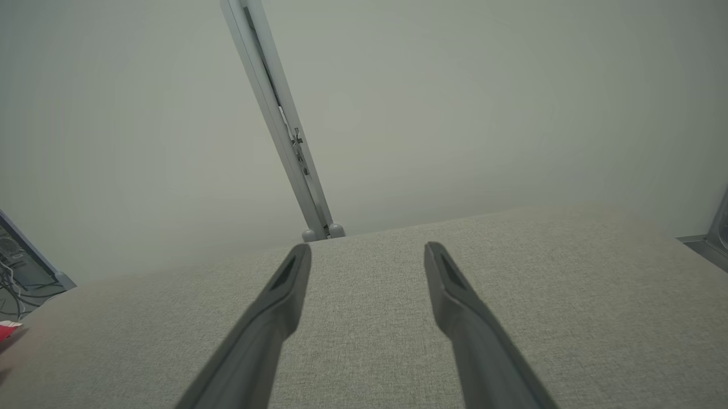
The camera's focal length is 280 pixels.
Which sits in front relative to the camera, point (x=547, y=372) or point (x=214, y=290)? Answer in a sentence.
The closer one is point (x=547, y=372).
Tell me which of point (x=509, y=272) and point (x=292, y=211) is more distant from the lens. Answer in a sentence.
That's point (x=292, y=211).
What's the depth to point (x=149, y=190)? Report lengths in centimetres. Roughly is fine. Tell me briefly.
Roughly 75 cm.
Tell me the distance between point (x=162, y=351) and point (x=547, y=372). Report lengths in centimetres. Roughly is fine. Tell me briefly.
~39 cm
